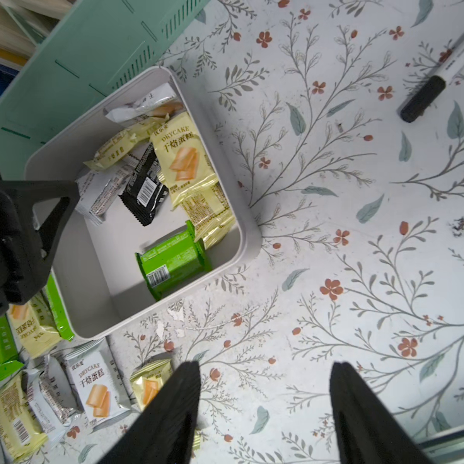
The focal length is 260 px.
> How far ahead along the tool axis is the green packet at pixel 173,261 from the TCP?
16 centimetres.
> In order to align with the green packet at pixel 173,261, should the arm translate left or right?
Left.
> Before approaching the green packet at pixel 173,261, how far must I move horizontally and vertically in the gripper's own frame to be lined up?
Left 10 centimetres / down 6 centimetres.
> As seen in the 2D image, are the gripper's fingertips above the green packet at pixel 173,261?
No.
